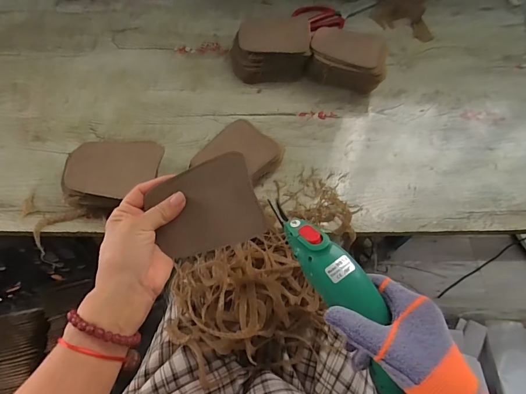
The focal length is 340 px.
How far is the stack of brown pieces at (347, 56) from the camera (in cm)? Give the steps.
Edges: (308, 66), (386, 66)
Physical size ~ 13.9 cm
Size in pixels = 386 - 308 = 78 px
Depth = focal length * physical size / size in pixels = 340 * 13.9 / 78 = 60.6 cm
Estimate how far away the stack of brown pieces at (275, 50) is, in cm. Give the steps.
Edges: (230, 52), (311, 52)
Physical size ~ 14.5 cm
Size in pixels = 311 - 230 = 81 px
Depth = focal length * physical size / size in pixels = 340 * 14.5 / 81 = 60.9 cm
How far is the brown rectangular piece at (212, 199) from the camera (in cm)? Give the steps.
Edges: (155, 242), (260, 204)
Physical size ~ 11.3 cm
Size in pixels = sqrt((260 - 155)**2 + (242 - 204)**2) = 112 px
Depth = focal length * physical size / size in pixels = 340 * 11.3 / 112 = 34.3 cm
